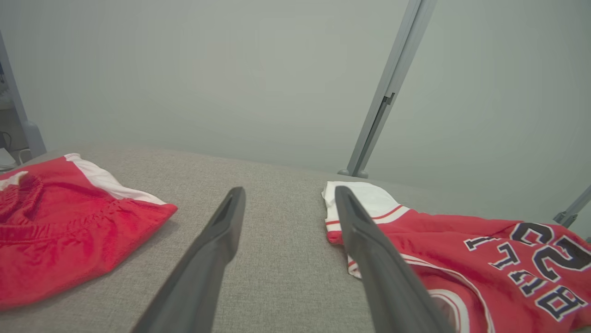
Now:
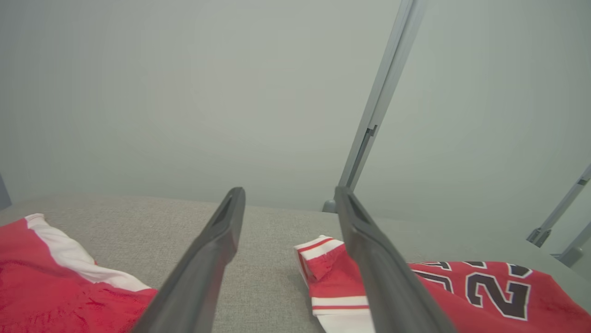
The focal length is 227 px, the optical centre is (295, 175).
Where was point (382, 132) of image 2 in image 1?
[398, 103]
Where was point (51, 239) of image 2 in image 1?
[87, 168]
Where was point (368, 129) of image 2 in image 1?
[385, 98]
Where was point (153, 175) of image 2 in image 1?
[175, 138]
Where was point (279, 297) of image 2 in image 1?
[283, 227]
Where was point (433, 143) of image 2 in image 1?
[454, 113]
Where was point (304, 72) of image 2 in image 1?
[321, 35]
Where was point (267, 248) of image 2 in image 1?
[276, 192]
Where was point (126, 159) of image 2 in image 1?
[151, 122]
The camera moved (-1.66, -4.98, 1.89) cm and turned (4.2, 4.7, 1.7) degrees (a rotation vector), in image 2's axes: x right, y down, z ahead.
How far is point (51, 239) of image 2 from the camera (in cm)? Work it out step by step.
Same point in image 1: (87, 168)
Lens distortion: too large to triangulate
Depth ≈ 22.4 cm
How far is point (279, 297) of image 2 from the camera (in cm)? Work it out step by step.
Same point in image 1: (283, 227)
Lens distortion: small
Corrected for the turn = (283, 227) rotated by (-4.2, -4.7, -1.7) degrees = (266, 246)
Disparity in y = 246 - 297 = -51 px
Pixels from centre = 246 - 175 = 71 px
Depth = (focal length · move down - pixels from centre · move ahead) / disparity = (227 · (-4.98) - 71 · 1.89) / (-51) = (-1130.46 - 134.19) / (-51) = -1264.65 / (-51) = 24.8 cm
